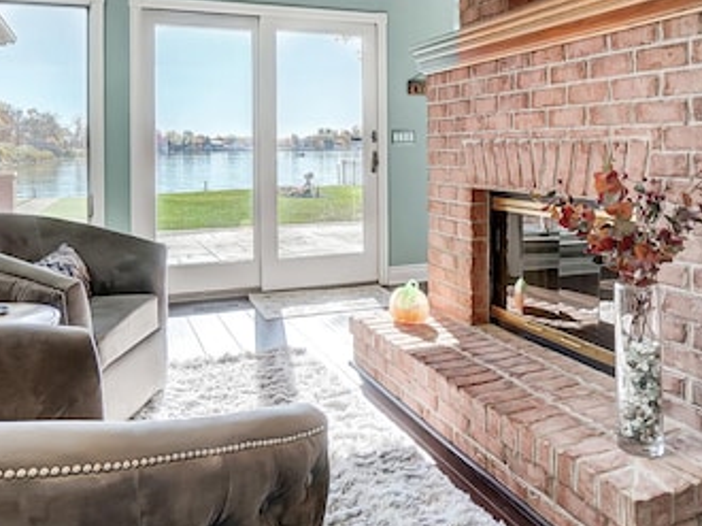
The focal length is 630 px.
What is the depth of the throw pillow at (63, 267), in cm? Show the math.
Edge pixels: (36, 261), (91, 291)
True size ≈ 26.0 cm
Apparent size = √((91 − 36)² + (291 − 261)²) = 63 px
Distance from the camera = focal length × true size / apparent size = 630 × 26.0 / 63 = 260.0 cm
